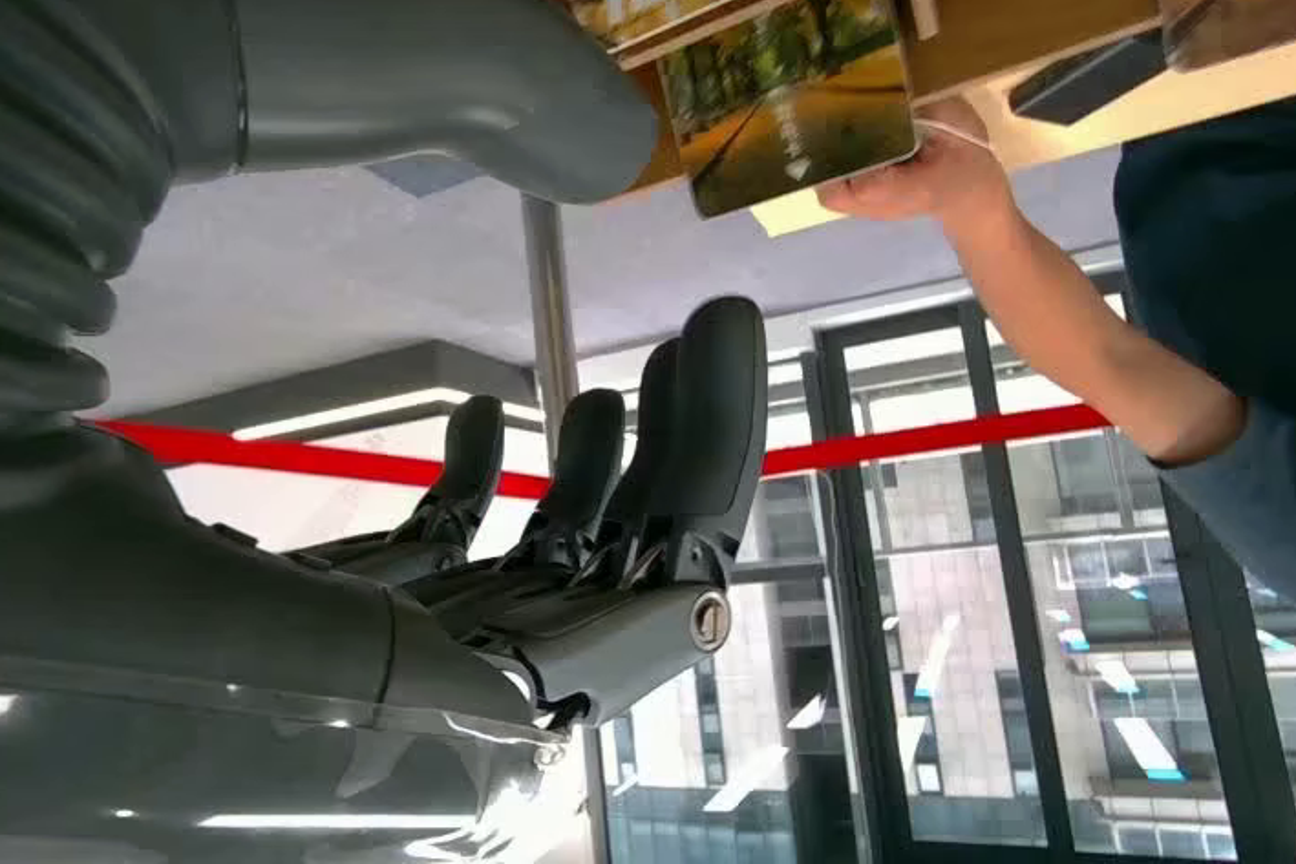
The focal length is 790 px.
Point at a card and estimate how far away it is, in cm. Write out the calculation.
Location: (786, 92)
Endpoints: (676, 131), (901, 61)
Size in the image = √((901 − 676)² + (131 − 61)²) = 236 px
Actual size ≈ 5.2 cm
Distance from the camera = focal length × actual size ÷ size in the image = 790 × 5.2 ÷ 236 = 17.4 cm
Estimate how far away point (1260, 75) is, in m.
0.437
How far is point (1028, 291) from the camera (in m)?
0.532
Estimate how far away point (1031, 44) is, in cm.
15.9
